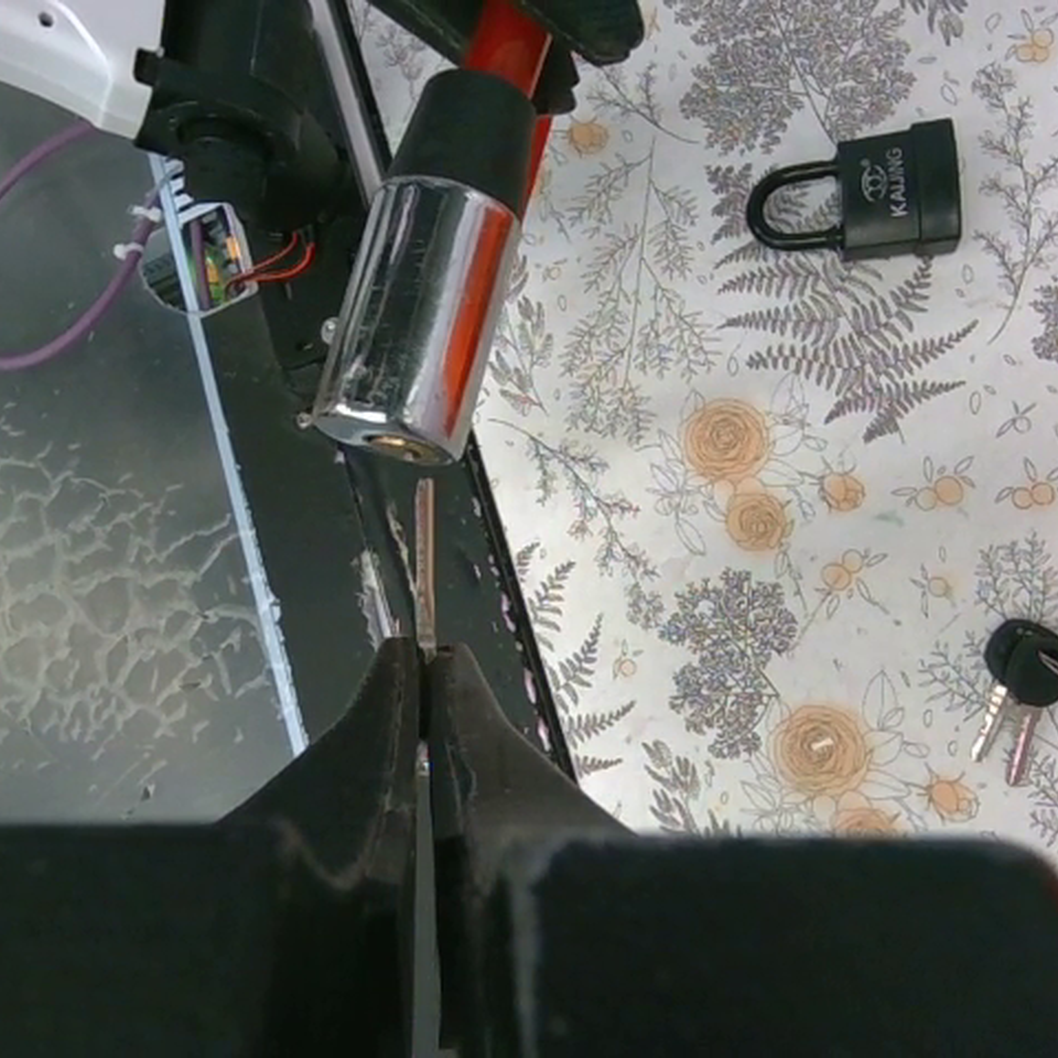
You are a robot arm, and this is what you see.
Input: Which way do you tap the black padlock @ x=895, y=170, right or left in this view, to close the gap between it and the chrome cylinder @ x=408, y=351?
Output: Left.
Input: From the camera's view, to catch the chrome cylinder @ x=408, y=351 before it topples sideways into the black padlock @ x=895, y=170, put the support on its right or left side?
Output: Right.
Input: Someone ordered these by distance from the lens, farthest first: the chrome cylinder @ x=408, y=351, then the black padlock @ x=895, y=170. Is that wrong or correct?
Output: Wrong.
